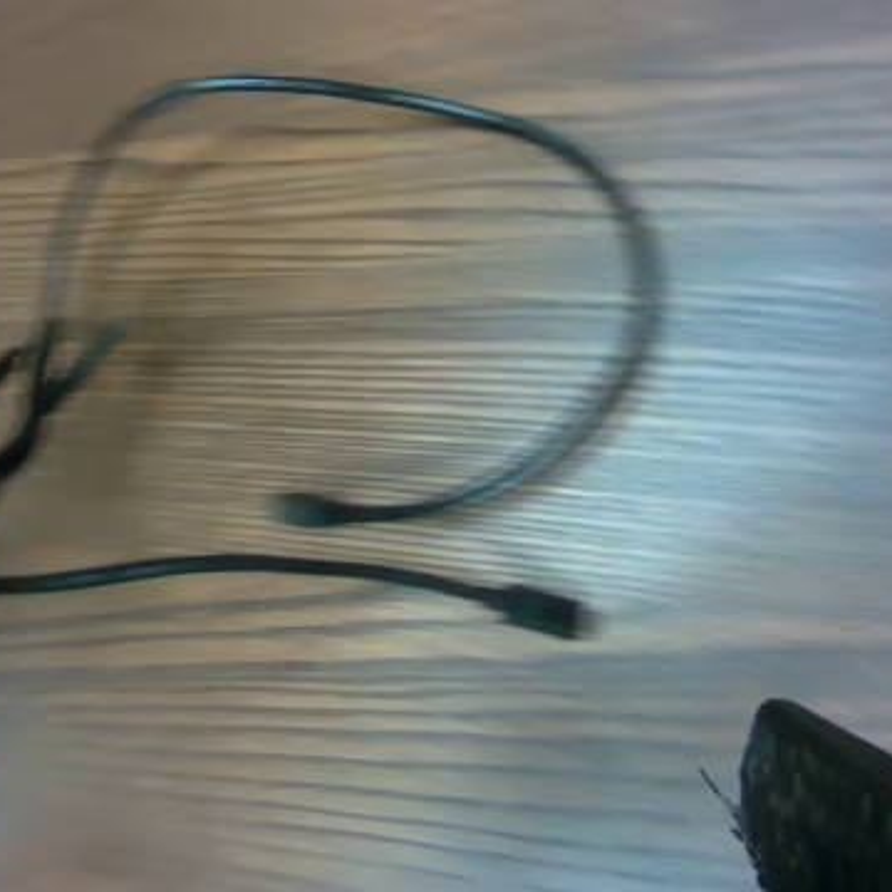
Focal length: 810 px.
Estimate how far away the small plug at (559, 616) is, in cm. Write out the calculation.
Actual size: about 3.0 cm
Endpoints: (495, 600), (596, 625)
Apparent size = sqrt((596 - 495)^2 + (625 - 600)^2) = 104 px
Depth = focal length * actual size / apparent size = 810 * 3.0 / 104 = 23.4 cm
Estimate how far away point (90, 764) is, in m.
0.300
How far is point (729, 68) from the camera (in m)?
0.238
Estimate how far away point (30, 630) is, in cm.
31.7
